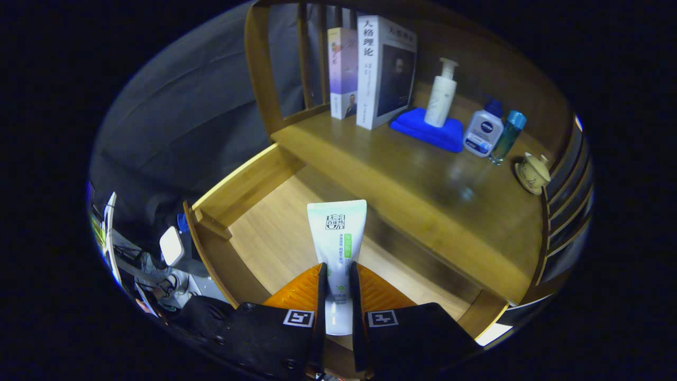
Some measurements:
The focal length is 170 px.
3D dist the open drawer seen at [264, 233] to the countertop seen at [403, 175] ... 268 millimeters
foreground pick, pixel [455, 212] vs the open drawer seen at [264, 233] ... Pixel [455, 212]
viewer distance to the countertop seen at [403, 175] ... 223 millimeters
line length pixel [308, 293] to pixel [294, 102] ... 859 millimeters
farther from camera (pixel [452, 174] vs pixel [345, 108]) ... Pixel [345, 108]
